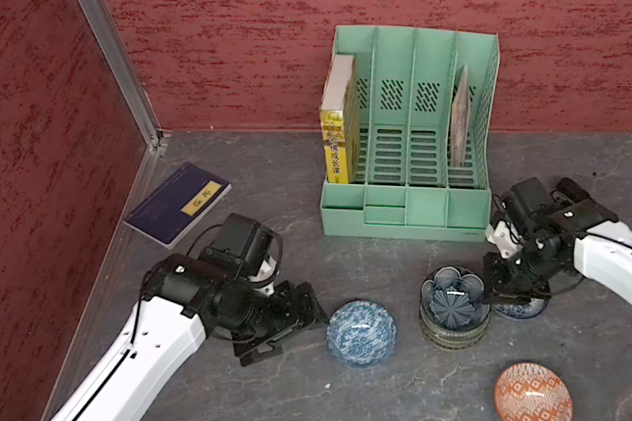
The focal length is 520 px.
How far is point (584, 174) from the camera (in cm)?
116.0
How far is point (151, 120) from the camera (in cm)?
122.6
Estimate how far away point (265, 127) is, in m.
1.26
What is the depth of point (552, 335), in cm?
92.5
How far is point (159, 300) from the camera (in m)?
0.51
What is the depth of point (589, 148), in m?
1.22
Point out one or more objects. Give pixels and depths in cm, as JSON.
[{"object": "orange patterned bowl", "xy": [532, 399], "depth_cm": 84.1}, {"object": "navy blue notebook", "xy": [173, 205], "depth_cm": 109.2}, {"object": "green desk file organizer", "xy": [425, 96], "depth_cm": 118.2}, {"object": "pink thin book", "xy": [460, 104], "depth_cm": 102.8}, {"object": "yellow book", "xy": [339, 105], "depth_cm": 90.6}]
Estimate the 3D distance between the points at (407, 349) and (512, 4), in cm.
67.2
